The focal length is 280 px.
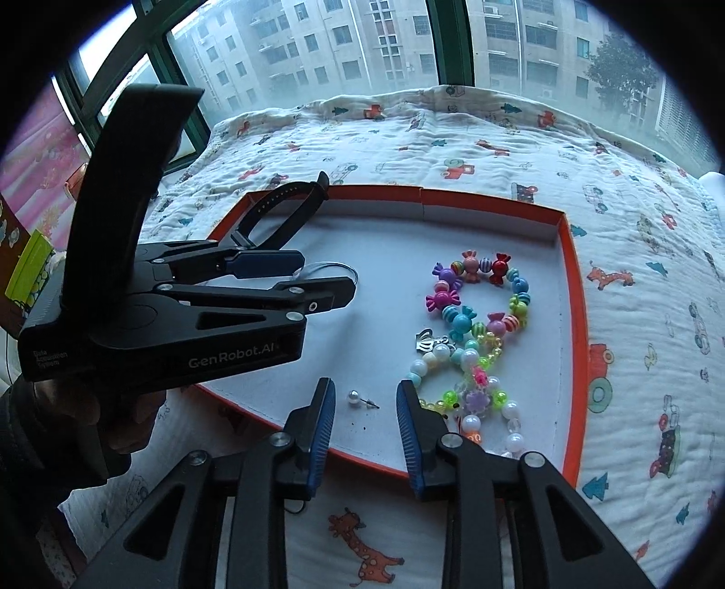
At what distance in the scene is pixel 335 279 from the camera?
0.157m

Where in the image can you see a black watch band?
(290, 208)

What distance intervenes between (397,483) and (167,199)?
57.1 centimetres

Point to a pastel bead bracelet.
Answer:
(471, 394)

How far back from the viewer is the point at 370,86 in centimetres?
36.5

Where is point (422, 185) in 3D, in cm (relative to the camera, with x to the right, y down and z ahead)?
(5.7, -12.5, 24.8)

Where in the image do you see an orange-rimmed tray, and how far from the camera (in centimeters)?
[577, 317], 12.6 centimeters

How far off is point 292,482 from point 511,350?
0.443ft

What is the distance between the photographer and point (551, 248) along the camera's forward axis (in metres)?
0.176

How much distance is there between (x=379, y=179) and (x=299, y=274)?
138 mm

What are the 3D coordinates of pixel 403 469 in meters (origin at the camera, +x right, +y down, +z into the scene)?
(0.020, 0.078, 0.124)

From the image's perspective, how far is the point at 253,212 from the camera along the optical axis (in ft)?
0.792

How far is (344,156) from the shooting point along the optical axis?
0.309 meters

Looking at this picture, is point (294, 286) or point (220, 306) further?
point (294, 286)

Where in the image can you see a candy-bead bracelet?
[480,290]

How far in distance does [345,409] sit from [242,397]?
0.072 meters

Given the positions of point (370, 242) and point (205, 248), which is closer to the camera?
point (205, 248)

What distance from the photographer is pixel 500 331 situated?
5.56 inches

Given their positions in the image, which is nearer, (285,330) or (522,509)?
(522,509)

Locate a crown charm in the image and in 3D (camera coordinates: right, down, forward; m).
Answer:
(426, 340), at (0.037, 0.015, 0.159)

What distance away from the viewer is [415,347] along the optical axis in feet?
0.524

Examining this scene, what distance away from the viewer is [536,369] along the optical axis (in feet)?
0.443

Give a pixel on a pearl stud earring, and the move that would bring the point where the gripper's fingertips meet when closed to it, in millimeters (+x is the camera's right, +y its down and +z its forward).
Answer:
(358, 400), offset (-4, 11, 20)
